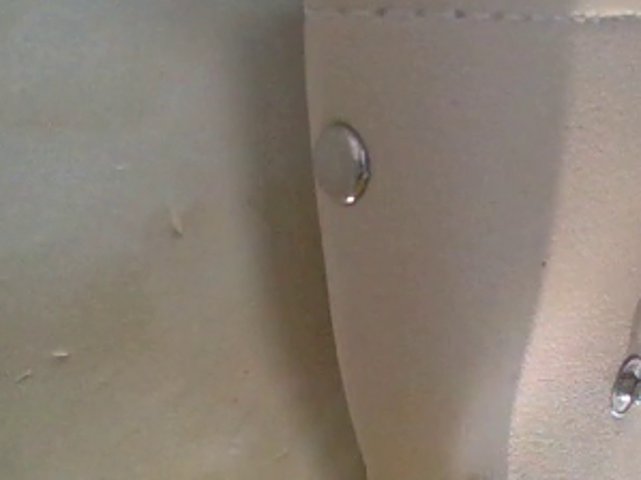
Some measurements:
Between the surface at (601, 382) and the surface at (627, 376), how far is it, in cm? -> 0.8
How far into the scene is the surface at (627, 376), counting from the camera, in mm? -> 108
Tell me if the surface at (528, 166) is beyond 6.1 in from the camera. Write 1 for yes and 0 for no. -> 0
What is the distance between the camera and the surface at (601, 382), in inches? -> 4.0
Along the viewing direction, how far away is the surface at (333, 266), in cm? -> 8.3
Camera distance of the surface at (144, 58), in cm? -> 8.1
